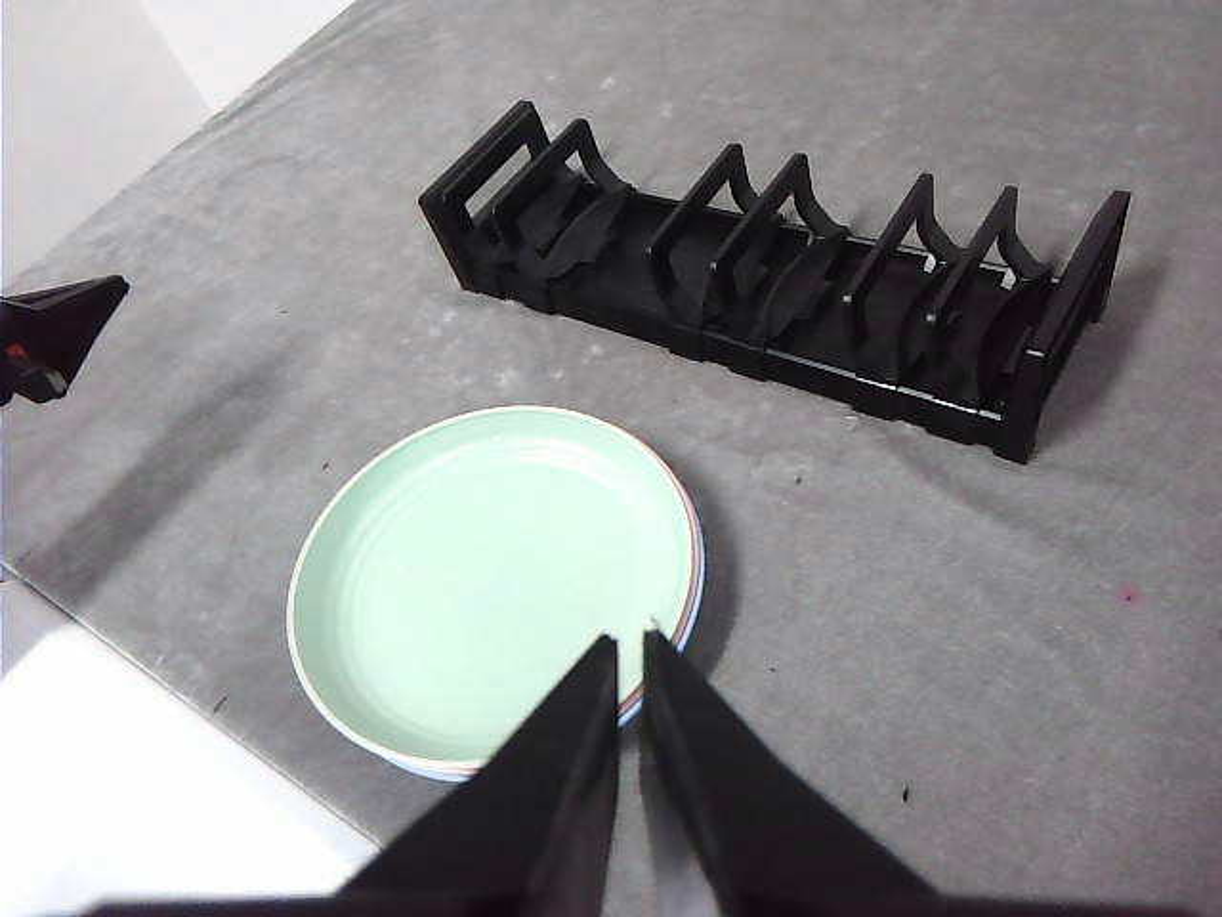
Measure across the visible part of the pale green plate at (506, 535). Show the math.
Actual span ≈ 20.9 cm
Edge pixels: (292, 659), (691, 511)
Span in the image = sqrt((691 - 292)^2 + (659 - 511)^2) = 426 px
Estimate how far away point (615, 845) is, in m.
0.369
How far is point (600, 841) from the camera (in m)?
0.101
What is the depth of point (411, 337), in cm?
61.4
